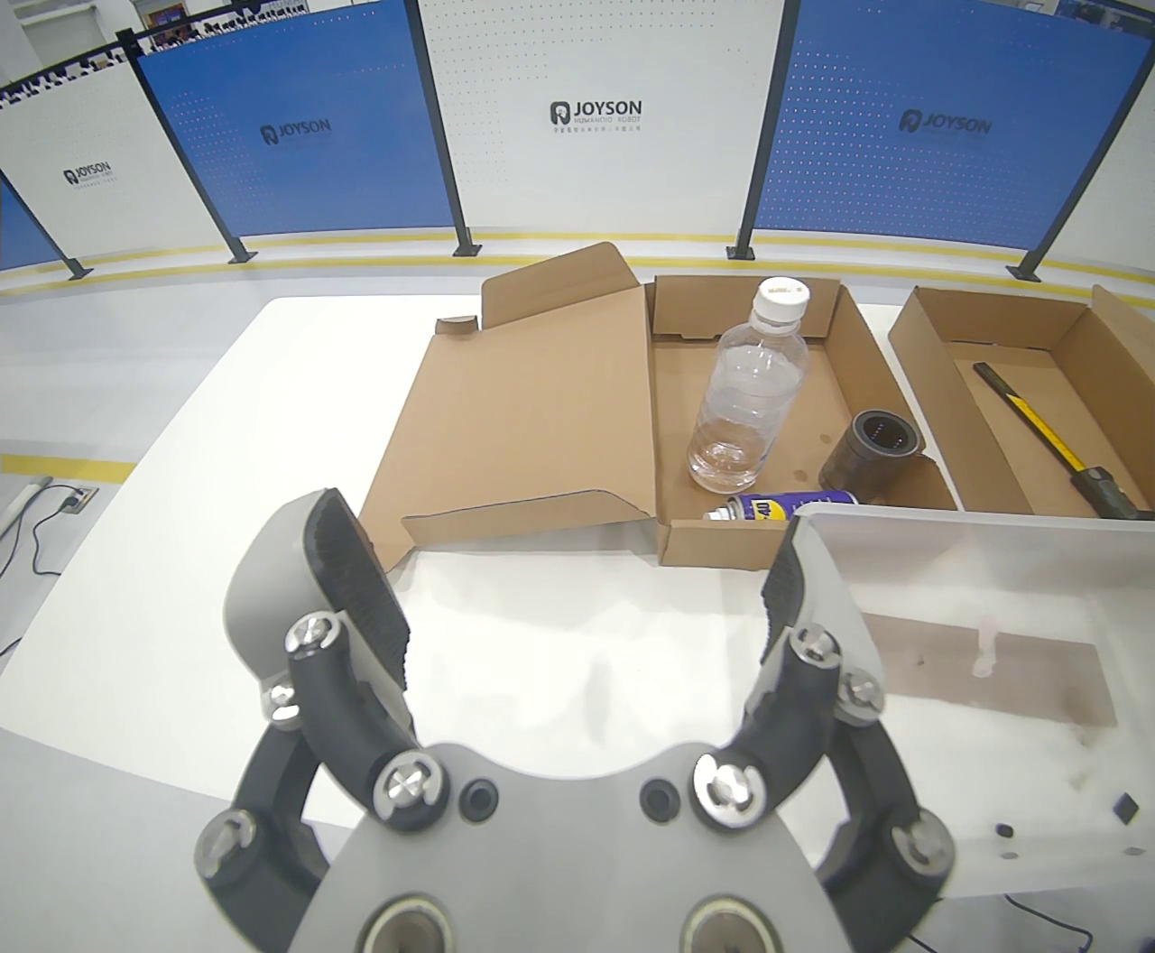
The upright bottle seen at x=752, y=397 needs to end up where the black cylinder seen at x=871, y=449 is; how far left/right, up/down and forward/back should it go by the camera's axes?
right by 4.2 in, down by 1.3 in and forward by 1.1 in
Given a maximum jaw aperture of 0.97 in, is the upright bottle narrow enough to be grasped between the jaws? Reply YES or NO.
NO
